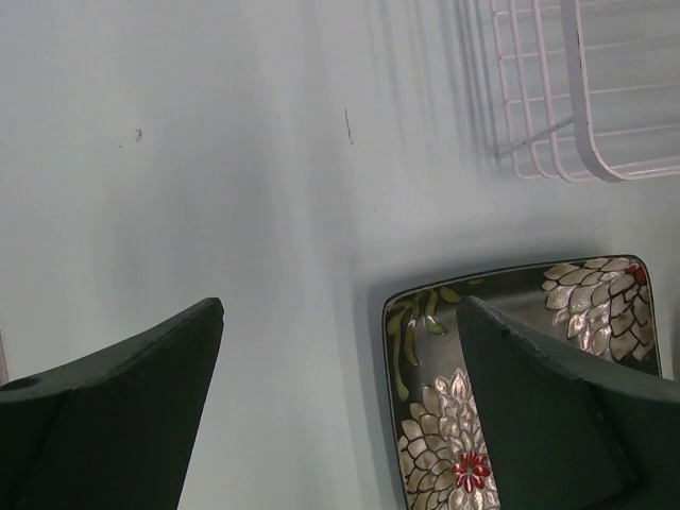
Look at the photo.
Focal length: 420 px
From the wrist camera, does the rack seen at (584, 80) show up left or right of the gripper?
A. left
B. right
B. right
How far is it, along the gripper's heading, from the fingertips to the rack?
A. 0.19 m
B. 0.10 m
B. 0.10 m
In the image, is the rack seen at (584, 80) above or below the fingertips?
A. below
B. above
B. above
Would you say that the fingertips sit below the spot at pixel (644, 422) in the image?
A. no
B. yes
A. no
